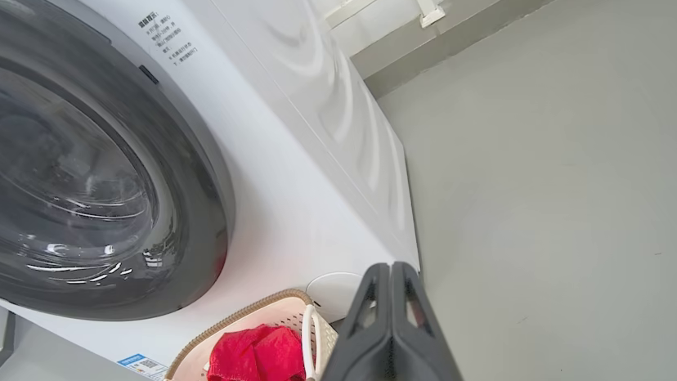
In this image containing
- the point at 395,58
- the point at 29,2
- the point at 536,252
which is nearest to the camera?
the point at 29,2

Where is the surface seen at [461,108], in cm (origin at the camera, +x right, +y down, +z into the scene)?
(31.5, -21.0, 104.8)

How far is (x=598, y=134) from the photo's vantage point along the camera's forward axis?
2.332ft

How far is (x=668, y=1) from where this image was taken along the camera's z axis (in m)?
0.865

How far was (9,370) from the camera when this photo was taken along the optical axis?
64.72 inches

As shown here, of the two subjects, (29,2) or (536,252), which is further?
(536,252)

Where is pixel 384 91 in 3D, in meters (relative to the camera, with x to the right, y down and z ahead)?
(0.152, -0.323, 1.375)

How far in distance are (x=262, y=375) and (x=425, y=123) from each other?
0.768 m

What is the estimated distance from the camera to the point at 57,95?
17.97 inches

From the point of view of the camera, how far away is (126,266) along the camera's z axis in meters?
0.611

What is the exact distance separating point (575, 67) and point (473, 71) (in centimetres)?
30.0

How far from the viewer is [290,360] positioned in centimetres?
59.9

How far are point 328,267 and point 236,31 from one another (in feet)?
1.122

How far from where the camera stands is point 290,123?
507 mm

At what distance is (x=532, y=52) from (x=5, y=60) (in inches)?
41.19

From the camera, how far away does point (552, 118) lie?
81.5 centimetres

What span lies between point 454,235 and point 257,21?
0.471m

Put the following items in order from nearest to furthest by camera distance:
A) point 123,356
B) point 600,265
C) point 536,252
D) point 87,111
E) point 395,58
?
point 87,111
point 600,265
point 536,252
point 123,356
point 395,58

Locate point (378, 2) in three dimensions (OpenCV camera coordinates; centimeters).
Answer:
(13.5, -61.6, 141.0)

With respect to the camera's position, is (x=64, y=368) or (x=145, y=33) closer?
(x=145, y=33)

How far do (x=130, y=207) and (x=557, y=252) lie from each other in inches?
24.69

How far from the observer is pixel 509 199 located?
2.366 feet
